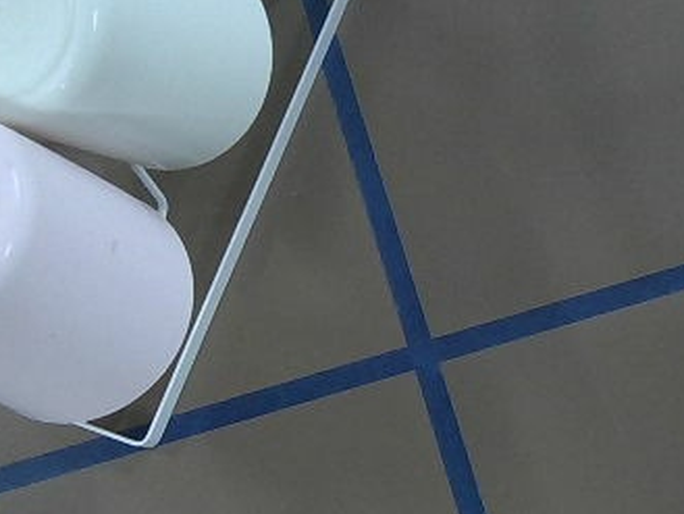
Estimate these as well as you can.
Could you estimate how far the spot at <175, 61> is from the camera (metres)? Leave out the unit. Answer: 0.275
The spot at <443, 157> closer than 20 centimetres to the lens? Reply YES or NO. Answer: NO
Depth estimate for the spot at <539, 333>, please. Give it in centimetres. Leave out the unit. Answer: 37.8
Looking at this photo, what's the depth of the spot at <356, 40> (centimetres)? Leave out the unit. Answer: 41.7
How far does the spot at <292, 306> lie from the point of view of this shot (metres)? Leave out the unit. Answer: 0.390
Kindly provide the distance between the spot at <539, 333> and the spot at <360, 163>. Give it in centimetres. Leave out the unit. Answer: 10.2
